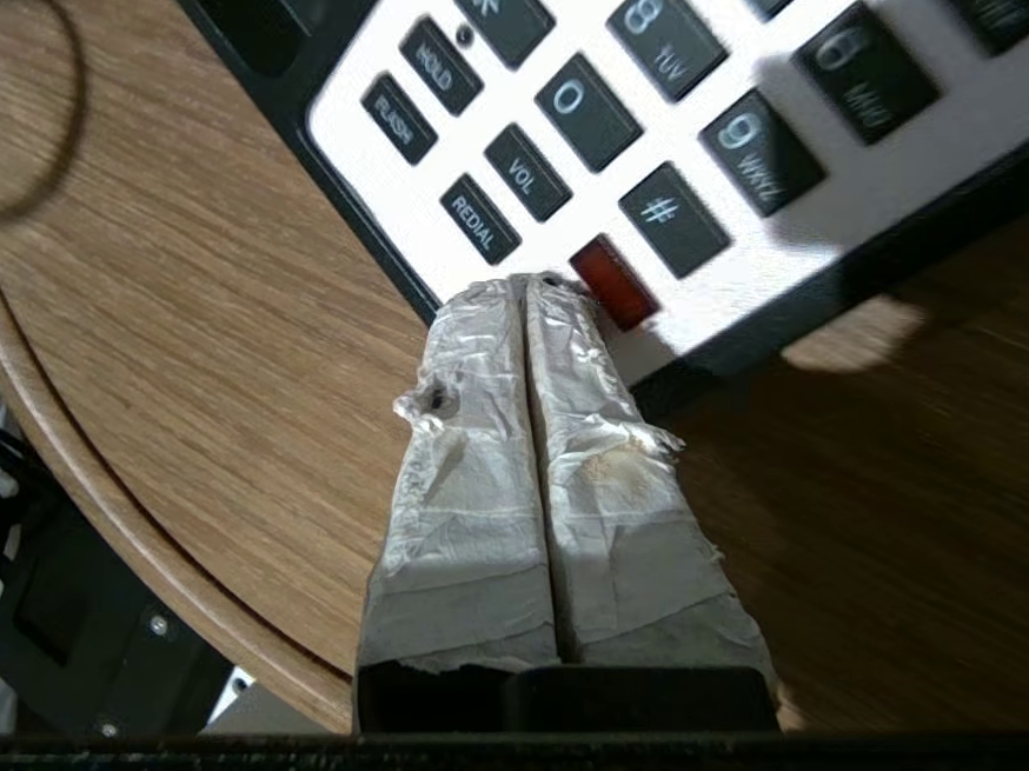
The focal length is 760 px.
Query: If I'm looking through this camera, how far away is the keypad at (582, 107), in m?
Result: 0.112 m
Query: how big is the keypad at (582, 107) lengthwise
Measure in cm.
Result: 1.5 cm
